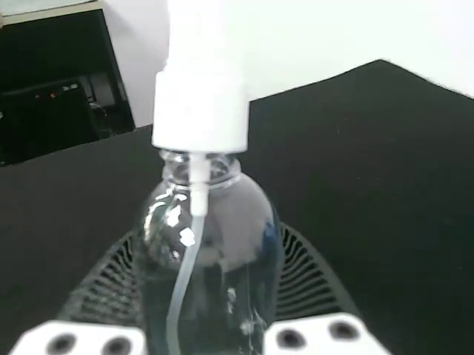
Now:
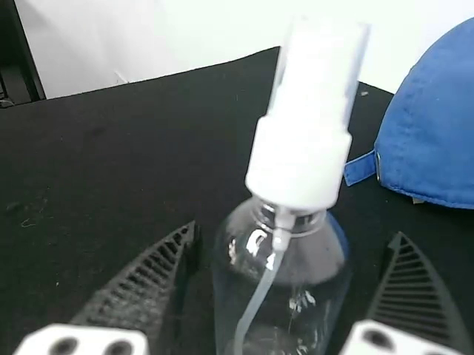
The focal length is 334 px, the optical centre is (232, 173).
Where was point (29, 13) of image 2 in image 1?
[125, 34]
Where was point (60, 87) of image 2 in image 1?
[149, 102]
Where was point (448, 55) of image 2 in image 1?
out of view
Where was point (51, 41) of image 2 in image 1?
[143, 60]
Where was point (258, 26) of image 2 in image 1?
[362, 53]
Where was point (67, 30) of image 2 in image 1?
[158, 49]
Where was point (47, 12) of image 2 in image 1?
[140, 33]
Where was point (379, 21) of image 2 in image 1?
out of view
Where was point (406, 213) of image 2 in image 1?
out of view
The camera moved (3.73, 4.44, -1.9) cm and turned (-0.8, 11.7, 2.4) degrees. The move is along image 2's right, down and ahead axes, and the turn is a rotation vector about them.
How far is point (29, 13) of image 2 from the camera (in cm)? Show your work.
Match in image 1: (125, 34)
Lens distortion: small
Corrected for the turn = (125, 34) rotated by (0.8, -11.7, -2.4) degrees = (36, 21)
Shift in y = 21 − 13 = 8 px, too small to triangulate
Depth by eye ≈ 124.8 cm
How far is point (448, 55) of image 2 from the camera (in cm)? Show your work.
Match in image 1: out of view, so can't triangulate
Depth by eye ≈ 23.1 cm
